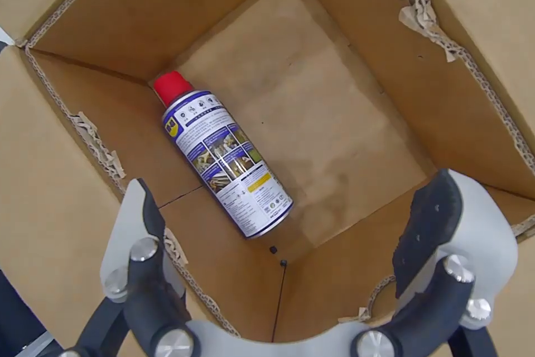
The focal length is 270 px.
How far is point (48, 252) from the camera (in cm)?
18.6
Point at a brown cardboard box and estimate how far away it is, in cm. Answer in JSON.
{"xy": [441, 22], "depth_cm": 15.1}
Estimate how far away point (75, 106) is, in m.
0.190
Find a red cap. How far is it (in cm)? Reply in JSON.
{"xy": [173, 87], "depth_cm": 27.5}
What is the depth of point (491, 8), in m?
0.135
